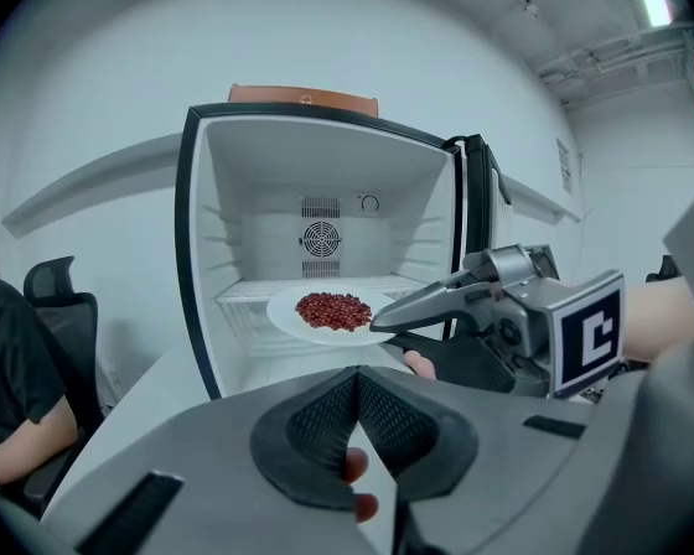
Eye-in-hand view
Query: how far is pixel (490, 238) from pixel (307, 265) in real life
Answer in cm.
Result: 36.9
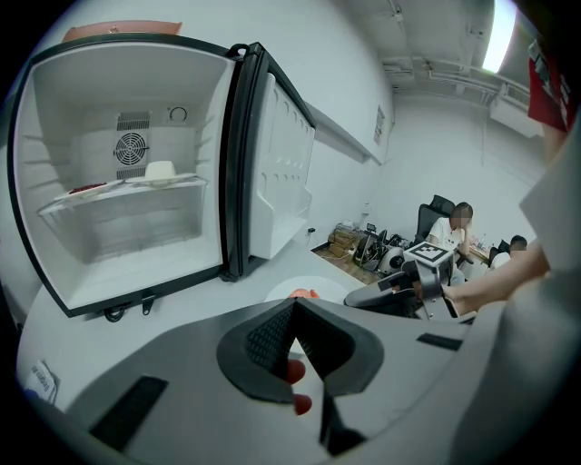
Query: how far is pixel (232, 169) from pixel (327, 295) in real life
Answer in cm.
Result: 26.9
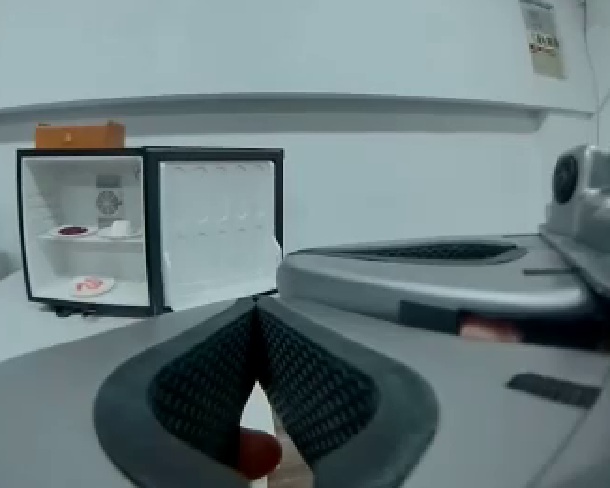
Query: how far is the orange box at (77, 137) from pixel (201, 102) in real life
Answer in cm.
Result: 64.3
